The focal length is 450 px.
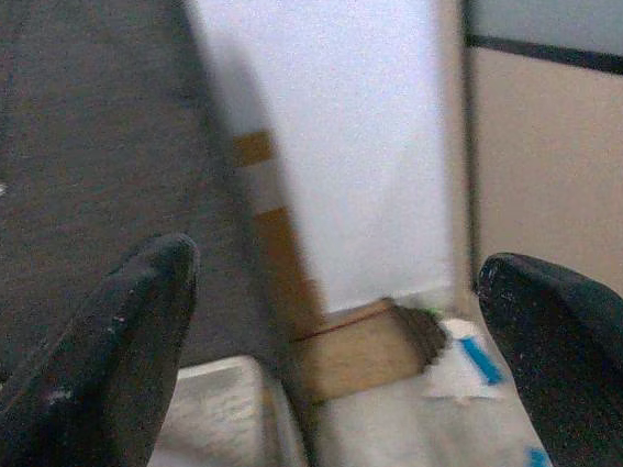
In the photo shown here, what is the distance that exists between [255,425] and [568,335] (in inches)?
22.90

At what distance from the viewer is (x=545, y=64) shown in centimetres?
63.9

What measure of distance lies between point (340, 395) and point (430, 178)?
530 mm

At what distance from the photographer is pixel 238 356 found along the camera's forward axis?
69.9 cm

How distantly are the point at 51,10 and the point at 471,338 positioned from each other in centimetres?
101.0

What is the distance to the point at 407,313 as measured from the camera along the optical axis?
3.661 ft

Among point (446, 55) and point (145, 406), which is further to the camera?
point (446, 55)

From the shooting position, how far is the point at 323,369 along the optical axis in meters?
1.013

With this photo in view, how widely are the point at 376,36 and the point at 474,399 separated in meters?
0.766

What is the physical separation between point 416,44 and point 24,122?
0.704 m

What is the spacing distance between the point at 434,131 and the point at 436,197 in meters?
0.157

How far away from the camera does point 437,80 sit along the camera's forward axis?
93.0 cm

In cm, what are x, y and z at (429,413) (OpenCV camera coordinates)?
(24.5, 37.6, 92.9)

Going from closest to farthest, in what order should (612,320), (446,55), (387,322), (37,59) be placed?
(612,320)
(37,59)
(446,55)
(387,322)

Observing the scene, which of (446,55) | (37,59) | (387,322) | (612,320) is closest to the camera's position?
(612,320)

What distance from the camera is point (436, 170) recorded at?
1016 millimetres

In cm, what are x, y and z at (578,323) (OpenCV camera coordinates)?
(4.1, 1.4, 6.8)

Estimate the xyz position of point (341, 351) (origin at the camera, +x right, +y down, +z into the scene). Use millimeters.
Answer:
(69, 274, 1043)

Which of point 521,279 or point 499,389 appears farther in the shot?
point 499,389

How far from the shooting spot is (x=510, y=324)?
9.0 cm

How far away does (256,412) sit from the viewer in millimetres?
607

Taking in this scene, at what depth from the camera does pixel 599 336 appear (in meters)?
0.064

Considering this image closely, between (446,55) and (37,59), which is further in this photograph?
(446,55)
